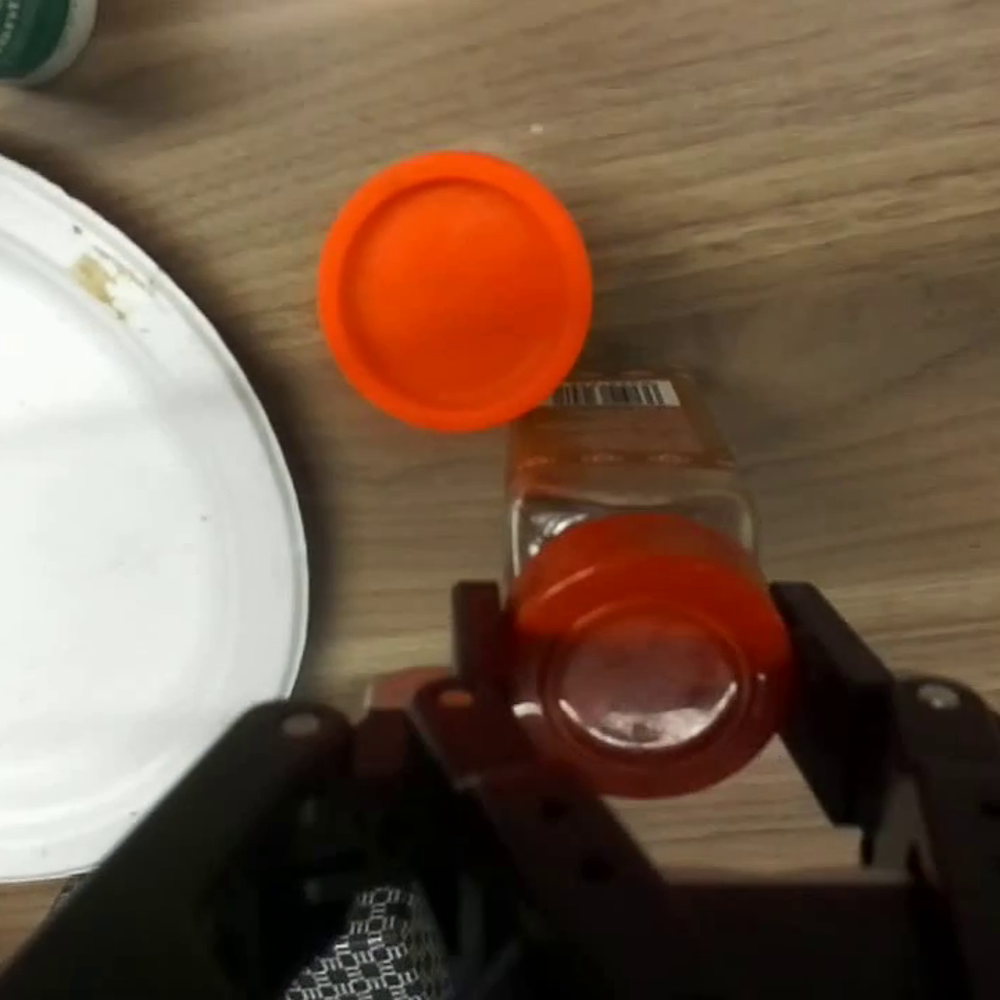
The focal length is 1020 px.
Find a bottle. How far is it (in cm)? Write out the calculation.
Pixel: (647, 664)
Opposite edges: (510, 576), (768, 593)
Span in the image = sqrt((768 - 510)^2 + (593 - 576)^2) = 259 px
Actual span: about 3.9 cm
Distance from the camera = focal length * actual span / span in the image = 1020 * 3.9 / 259 = 15.4 cm
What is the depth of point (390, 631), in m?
0.282
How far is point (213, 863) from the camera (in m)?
0.094
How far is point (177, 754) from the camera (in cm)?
28.5
